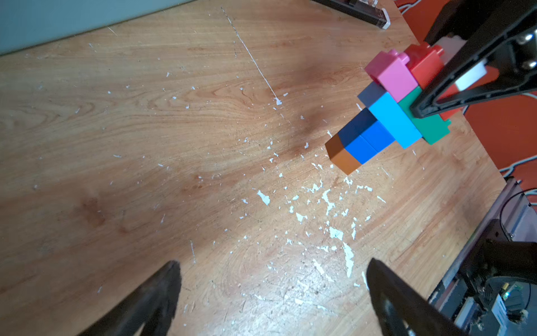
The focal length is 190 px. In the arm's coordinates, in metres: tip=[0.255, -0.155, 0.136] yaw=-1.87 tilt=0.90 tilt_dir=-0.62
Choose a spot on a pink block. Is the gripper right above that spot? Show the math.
Pink block: pixel (386, 69)
Spot straight below the gripper: (229, 254)
Gap right in the image ≈ 0.089 m
Gap up in the image ≈ 0.131 m
Image right, in the arm's axes = (cos(yaw), sin(yaw)) = (cos(-1.87), sin(-1.87)) = (-0.295, -0.956)
Image up, in the arm's axes = (-sin(yaw), cos(yaw)) = (0.956, -0.295)
Move = gap right * image right + gap up * image up = 0.089 * (-0.295, -0.956) + 0.131 * (0.956, -0.295) = (0.099, -0.124) m
New position = tip + move = (0.255, -0.155) + (0.099, -0.124) = (0.354, -0.279) m
Length of the move = sqrt(0.099^2 + (-0.124)^2) = 0.159 m
Lined up (within 0.02 m)? 0.159 >= 0.02, so no
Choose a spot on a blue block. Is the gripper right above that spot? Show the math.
Blue block: pixel (377, 99)
Spot straight below the gripper: (229, 254)
Gap right in the image ≈ 0.098 m
Gap up in the image ≈ 0.120 m
Image right, in the arm's axes = (cos(yaw), sin(yaw)) = (cos(-1.87), sin(-1.87)) = (-0.295, -0.956)
Image up, in the arm's axes = (-sin(yaw), cos(yaw)) = (0.956, -0.295)
Move = gap right * image right + gap up * image up = 0.098 * (-0.295, -0.956) + 0.120 * (0.956, -0.295) = (0.086, -0.129) m
New position = tip + move = (0.255, -0.155) + (0.086, -0.129) = (0.341, -0.284) m
Length of the move = sqrt(0.086^2 + (-0.129)^2) = 0.155 m
Lined up (within 0.02 m)? 0.155 >= 0.02, so no
